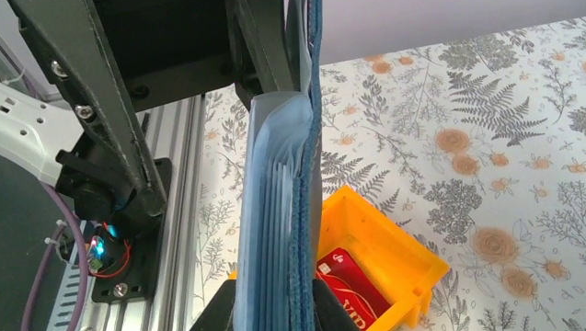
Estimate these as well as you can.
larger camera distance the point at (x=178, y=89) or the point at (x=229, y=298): the point at (x=178, y=89)
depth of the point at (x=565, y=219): 41.9 centimetres
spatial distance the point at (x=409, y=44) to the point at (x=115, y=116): 65.3 centimetres
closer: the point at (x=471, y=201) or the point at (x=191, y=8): the point at (x=191, y=8)
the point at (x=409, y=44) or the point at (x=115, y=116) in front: the point at (x=115, y=116)
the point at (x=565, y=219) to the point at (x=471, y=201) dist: 8.8 centimetres
